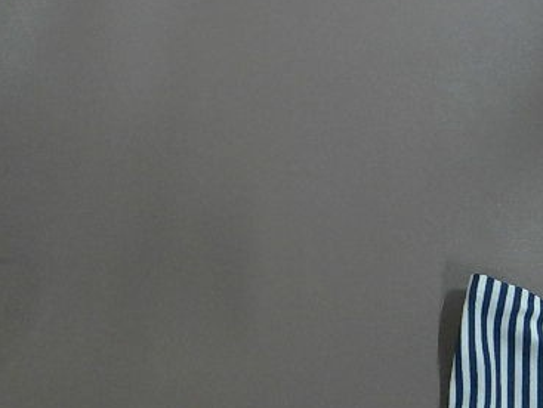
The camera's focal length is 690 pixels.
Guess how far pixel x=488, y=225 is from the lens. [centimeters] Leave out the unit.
32.1
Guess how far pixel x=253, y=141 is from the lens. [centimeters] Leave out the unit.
32.5
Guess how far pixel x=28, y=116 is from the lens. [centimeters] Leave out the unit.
31.9
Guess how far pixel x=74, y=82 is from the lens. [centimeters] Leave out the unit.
32.7
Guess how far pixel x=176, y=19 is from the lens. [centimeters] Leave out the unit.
34.5
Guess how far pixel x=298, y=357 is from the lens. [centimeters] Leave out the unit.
29.2
